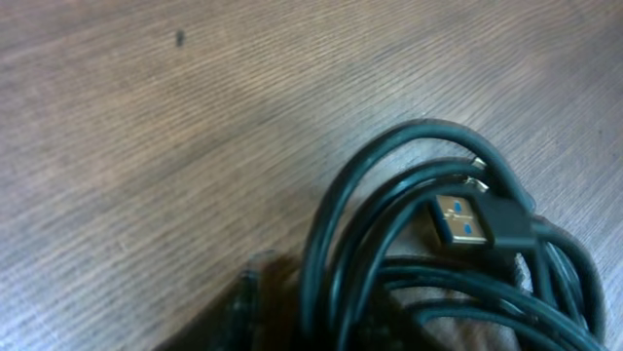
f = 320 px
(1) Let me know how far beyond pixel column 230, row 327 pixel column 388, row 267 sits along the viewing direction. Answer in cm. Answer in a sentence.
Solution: Depth difference is 3.8cm.
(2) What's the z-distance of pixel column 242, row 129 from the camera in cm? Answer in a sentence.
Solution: I'd say 11.8cm.
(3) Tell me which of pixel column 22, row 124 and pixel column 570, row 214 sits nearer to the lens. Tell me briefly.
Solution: Should be pixel column 22, row 124.
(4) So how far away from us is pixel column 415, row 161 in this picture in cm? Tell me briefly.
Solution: Close to 13.7cm.
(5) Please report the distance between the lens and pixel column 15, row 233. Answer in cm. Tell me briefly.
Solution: 8.9cm or so.
